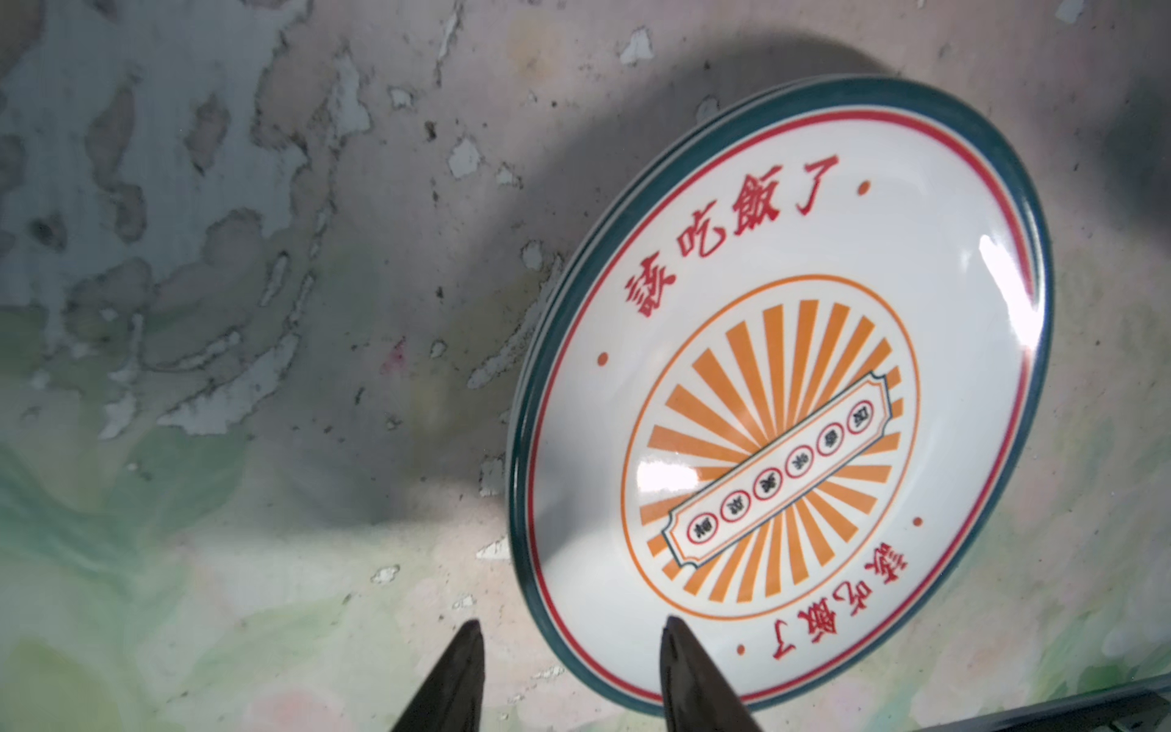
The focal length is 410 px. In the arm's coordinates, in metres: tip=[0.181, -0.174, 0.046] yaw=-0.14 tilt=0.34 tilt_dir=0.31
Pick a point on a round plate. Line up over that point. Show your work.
Round plate: pixel (782, 377)
Spot straight below the gripper: (556, 579)
Error right in the image ≈ 0.073 m
Error up in the image ≈ 0.043 m
Image right, in the arm's axes = (cos(yaw), sin(yaw)) = (cos(-0.14), sin(-0.14)) = (0.990, -0.140)
Image up, in the arm's axes = (-sin(yaw), cos(yaw)) = (0.140, 0.990)
Move = error right × image right + error up × image up = 0.073 × (0.990, -0.140) + 0.043 × (0.140, 0.990) = (0.078, 0.032) m
Goal = tip + move = (0.181, -0.174) + (0.078, 0.032) = (0.259, -0.142) m
Length of the move = √(0.078² + 0.032²) = 0.084 m
Already lined up (within 0.02 m)? 0.084 ≥ 0.02, so no
